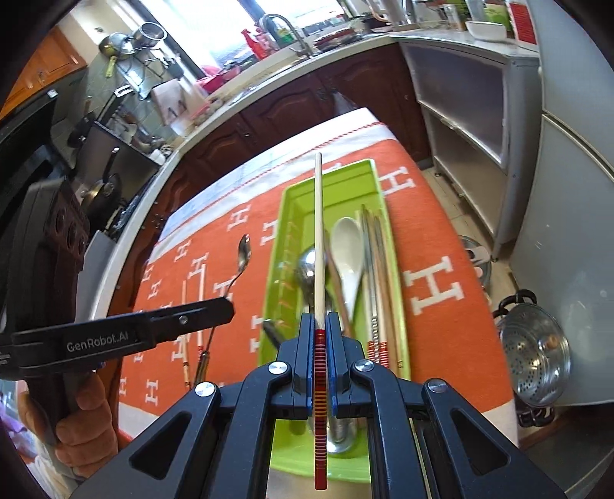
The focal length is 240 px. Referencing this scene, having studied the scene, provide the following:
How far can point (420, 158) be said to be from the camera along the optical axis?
3.546ft

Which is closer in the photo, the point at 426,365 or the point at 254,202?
the point at 426,365

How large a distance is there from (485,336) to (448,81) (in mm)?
779

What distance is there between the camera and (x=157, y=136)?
36.86 inches

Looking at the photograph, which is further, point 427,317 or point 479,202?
point 479,202

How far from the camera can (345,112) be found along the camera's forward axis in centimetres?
87.6

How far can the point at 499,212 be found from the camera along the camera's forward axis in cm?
58.5

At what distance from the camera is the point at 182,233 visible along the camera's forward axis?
51.8cm

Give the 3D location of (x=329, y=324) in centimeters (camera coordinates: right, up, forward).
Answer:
(0.6, -3.0, 11.1)

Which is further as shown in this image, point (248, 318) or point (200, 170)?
point (200, 170)

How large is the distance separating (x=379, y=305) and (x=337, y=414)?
147 millimetres

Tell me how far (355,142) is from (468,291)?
0.319 meters

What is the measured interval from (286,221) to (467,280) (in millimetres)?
219

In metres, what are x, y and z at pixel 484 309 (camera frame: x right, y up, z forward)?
(0.143, -0.041, 0.162)

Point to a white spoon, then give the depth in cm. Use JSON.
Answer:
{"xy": [348, 250], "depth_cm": 23.6}

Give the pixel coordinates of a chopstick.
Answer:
(318, 238)

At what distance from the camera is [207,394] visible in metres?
0.061

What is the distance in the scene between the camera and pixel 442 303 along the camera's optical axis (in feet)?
0.604

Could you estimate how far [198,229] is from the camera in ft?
1.559
